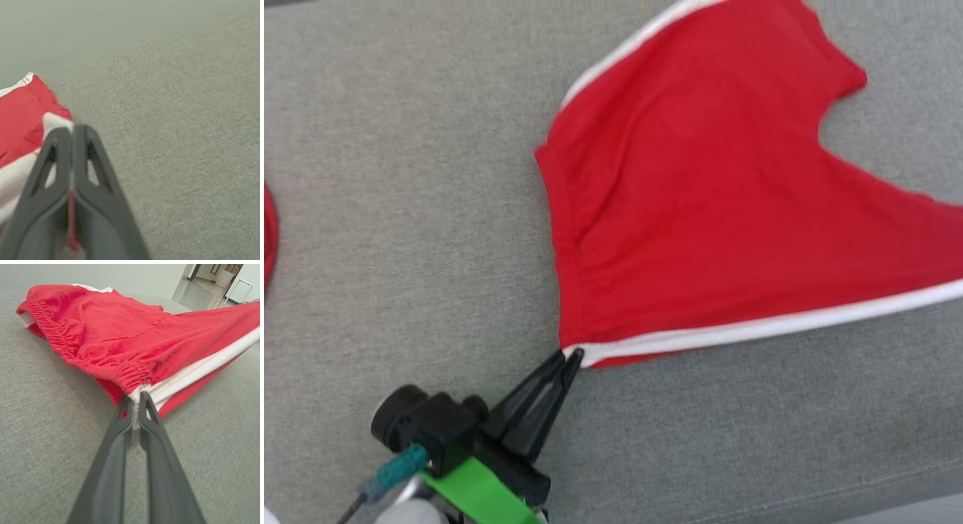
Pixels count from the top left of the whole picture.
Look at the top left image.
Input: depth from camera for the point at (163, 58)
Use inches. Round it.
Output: Approx. 16 inches.
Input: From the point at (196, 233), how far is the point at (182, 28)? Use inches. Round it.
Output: Approx. 11 inches.
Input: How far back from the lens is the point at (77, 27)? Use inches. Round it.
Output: Approx. 30 inches.
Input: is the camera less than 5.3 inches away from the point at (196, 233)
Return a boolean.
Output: False
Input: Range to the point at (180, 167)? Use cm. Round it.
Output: Approx. 29 centimetres.
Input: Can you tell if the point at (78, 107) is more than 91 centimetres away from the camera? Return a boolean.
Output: False
